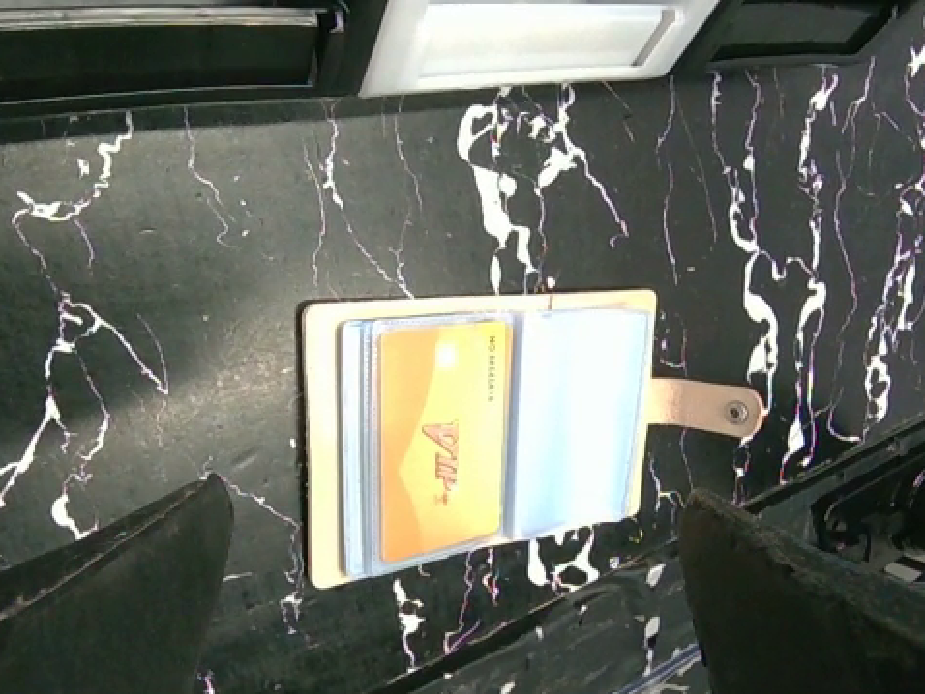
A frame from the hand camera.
Q1. Tell me, which is farther from the gripper's fingertips: the card holder near (329, 439) or the blue-grey card near (577, 416)?
a: the card holder
b: the blue-grey card
A1. b

Q2. is the orange card near (442, 439) farther than 5cm from the gripper fingertips, measured straight-line?
a: No
b: Yes
A2. b

